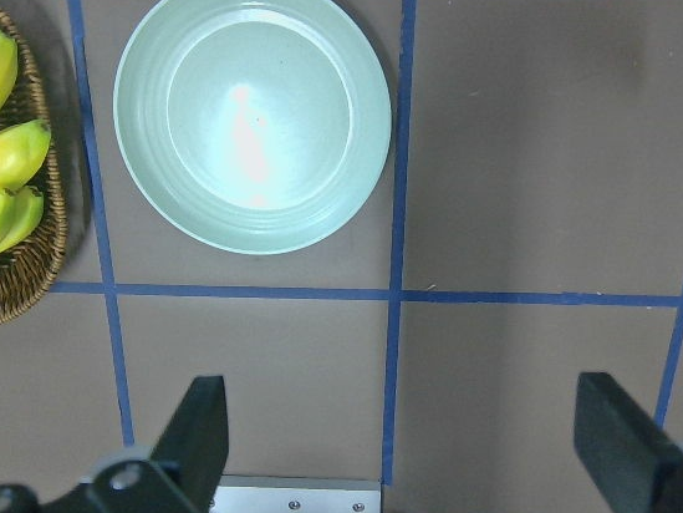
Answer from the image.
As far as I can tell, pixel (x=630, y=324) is 48 cm from the camera.
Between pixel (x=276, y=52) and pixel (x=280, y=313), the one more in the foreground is pixel (x=276, y=52).
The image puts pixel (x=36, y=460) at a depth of 56 cm.
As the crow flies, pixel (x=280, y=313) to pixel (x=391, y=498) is 22 cm.
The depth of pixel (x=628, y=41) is 40 cm.
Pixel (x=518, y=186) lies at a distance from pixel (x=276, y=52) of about 21 cm.
